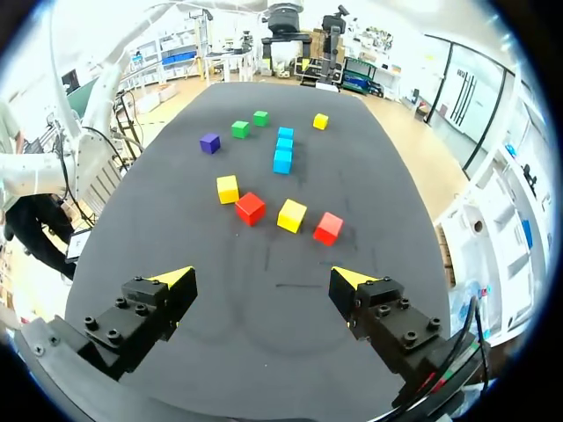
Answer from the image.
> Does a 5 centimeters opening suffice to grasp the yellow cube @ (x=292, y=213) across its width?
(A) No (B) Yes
(B)
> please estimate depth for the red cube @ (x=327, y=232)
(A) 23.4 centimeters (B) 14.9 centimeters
(A)
